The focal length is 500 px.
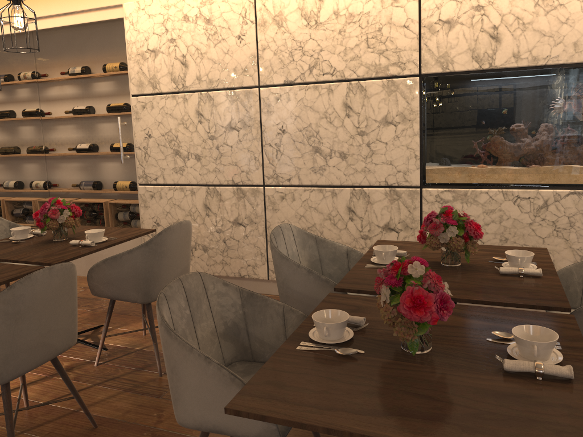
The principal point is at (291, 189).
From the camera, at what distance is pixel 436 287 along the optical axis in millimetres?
1460

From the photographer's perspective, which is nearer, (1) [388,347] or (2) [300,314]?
(1) [388,347]

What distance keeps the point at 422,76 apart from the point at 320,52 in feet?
2.52

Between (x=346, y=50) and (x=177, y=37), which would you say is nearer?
(x=346, y=50)

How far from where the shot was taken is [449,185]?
11.7 ft

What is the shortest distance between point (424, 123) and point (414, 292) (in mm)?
2350

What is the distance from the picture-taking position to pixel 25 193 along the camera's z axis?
516 cm

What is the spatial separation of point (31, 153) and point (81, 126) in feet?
2.44

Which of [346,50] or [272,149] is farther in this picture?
[272,149]

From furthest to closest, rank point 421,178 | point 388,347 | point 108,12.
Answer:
point 108,12 > point 421,178 > point 388,347

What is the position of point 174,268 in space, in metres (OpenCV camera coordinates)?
(-0.70, 0.48, 3.03)

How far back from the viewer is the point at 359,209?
3817 mm

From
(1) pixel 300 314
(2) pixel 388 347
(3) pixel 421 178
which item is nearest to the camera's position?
(2) pixel 388 347

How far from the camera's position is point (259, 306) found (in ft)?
6.70

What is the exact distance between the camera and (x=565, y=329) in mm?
1649

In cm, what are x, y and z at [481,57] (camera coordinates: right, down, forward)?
(127, -88, 336)

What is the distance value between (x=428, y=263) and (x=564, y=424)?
4.32ft

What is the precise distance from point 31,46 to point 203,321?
13.5ft

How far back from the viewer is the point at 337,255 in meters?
2.91

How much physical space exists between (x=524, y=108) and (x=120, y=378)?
3.03m

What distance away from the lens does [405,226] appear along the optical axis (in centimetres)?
371

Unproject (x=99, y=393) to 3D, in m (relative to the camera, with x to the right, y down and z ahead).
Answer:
(-1.05, 1.12, 2.75)

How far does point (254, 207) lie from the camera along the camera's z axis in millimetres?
4146
